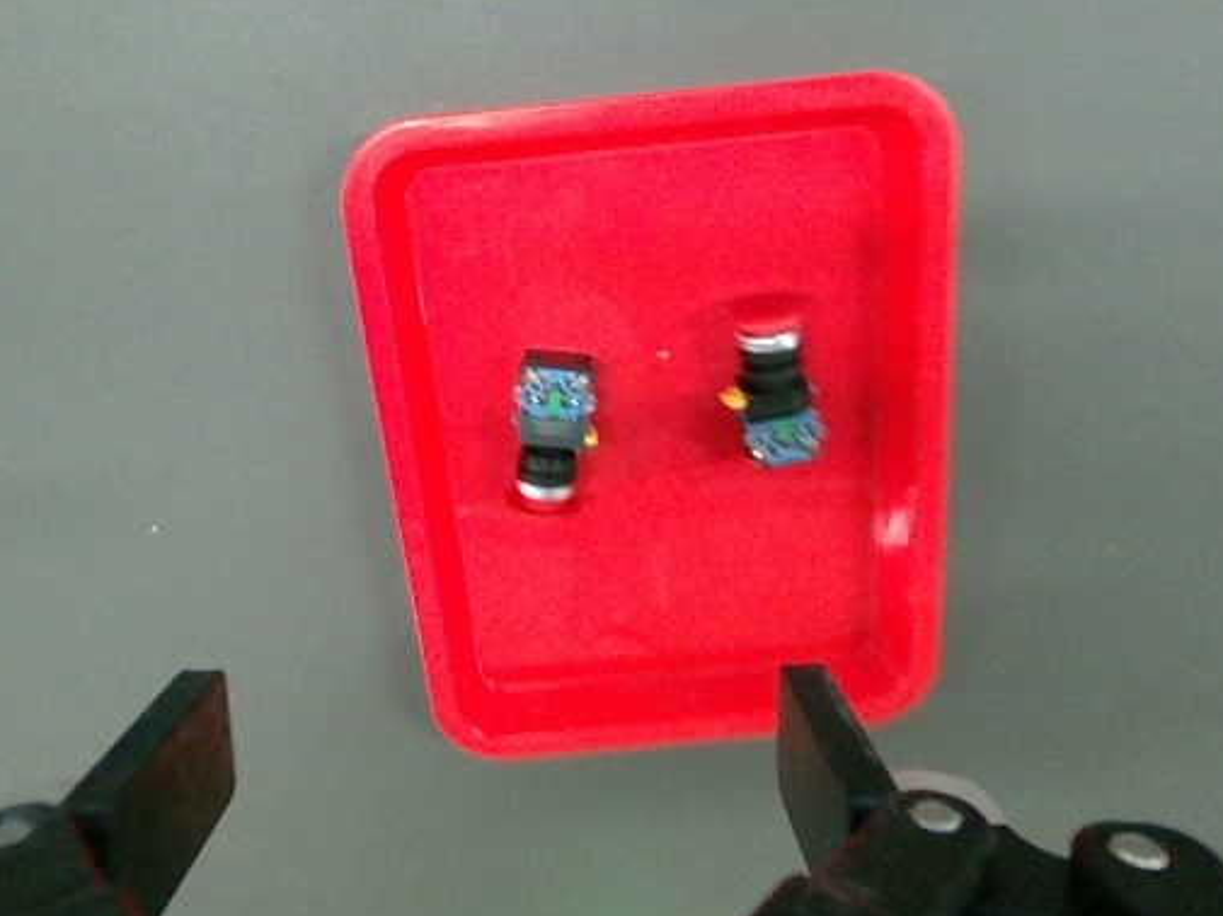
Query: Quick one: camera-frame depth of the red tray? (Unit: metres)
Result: About 0.437 m.
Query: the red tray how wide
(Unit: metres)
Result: My estimate is 0.265 m.
